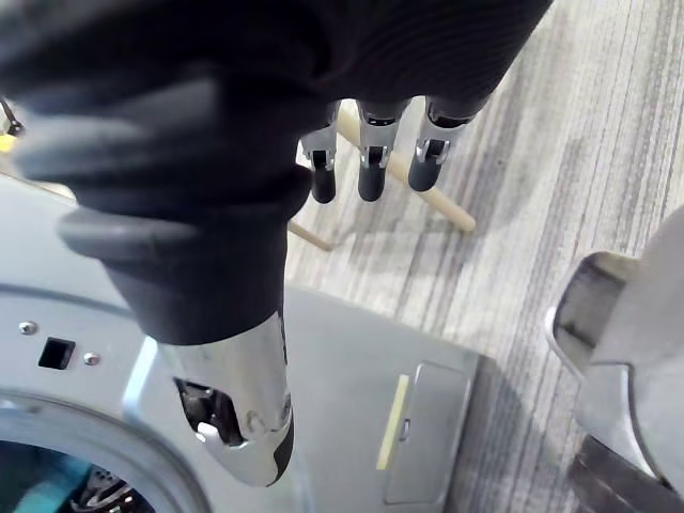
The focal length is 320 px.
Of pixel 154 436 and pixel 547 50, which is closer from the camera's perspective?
pixel 154 436

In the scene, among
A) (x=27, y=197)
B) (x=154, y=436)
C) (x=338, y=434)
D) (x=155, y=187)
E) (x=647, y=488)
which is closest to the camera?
(x=155, y=187)

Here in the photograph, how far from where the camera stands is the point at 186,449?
0.758 feet

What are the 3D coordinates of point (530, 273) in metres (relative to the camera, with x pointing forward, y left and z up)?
(0.426, -0.258, -0.006)

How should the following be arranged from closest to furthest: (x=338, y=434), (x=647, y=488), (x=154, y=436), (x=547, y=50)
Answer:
1. (x=647, y=488)
2. (x=154, y=436)
3. (x=338, y=434)
4. (x=547, y=50)

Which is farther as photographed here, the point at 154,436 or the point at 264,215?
the point at 154,436

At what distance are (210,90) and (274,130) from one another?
0.01 metres

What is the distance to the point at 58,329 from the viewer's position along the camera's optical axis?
0.19 m

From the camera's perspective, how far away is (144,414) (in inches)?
8.53

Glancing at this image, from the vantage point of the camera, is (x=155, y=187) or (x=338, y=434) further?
(x=338, y=434)

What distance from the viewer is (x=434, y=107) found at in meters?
0.10

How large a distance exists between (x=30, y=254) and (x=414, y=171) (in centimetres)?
21.5

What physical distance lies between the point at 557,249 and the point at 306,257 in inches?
26.17

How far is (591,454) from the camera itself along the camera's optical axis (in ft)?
0.36

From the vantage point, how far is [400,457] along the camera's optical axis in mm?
345

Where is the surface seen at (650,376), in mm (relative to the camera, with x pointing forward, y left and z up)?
(100, -99, -34)

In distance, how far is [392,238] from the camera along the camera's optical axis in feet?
2.23

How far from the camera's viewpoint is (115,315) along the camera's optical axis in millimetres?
205

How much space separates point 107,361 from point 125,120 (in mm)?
211

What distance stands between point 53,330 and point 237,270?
19.8 cm

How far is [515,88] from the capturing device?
54.2 centimetres

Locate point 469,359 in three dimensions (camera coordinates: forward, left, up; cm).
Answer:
(40.3, -16.9, -11.3)

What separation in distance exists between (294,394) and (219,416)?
21.9 cm
